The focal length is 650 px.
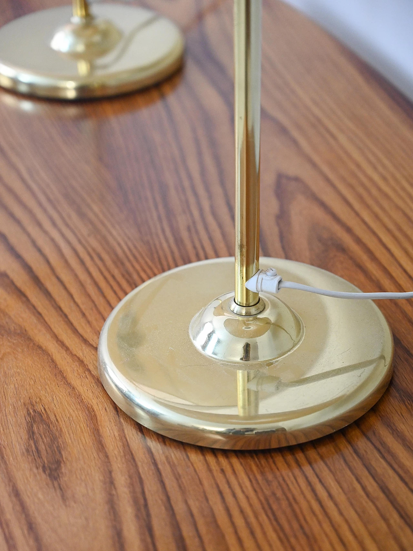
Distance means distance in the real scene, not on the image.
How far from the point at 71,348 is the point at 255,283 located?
0.14m

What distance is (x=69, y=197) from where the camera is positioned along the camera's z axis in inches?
24.8

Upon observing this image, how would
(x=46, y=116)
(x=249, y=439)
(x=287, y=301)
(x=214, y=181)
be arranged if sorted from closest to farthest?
(x=249, y=439) → (x=287, y=301) → (x=214, y=181) → (x=46, y=116)

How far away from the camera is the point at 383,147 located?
65cm

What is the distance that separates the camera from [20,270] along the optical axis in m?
0.54

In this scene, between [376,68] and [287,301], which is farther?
[376,68]

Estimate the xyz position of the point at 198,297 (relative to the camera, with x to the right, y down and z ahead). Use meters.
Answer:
(-0.01, 0.02, 0.47)

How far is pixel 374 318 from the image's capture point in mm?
443

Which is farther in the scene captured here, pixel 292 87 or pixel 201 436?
pixel 292 87

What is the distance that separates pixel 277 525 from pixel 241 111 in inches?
8.9

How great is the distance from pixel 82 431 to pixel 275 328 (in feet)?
0.45

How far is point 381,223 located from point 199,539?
330 millimetres

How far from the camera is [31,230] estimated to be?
1.92 ft

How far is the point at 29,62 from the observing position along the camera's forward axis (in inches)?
31.1

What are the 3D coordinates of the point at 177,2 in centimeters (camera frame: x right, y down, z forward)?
(-4, -41, 97)

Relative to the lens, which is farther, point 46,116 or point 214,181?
point 46,116

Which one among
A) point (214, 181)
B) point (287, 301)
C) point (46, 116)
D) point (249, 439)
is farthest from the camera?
point (46, 116)

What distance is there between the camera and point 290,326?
428mm

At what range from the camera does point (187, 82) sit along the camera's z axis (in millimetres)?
805

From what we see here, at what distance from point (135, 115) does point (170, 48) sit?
0.42 ft

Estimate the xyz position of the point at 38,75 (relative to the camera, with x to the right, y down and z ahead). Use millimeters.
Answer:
(-198, -236, 773)

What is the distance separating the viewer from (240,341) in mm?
414

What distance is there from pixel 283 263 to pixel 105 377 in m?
0.16
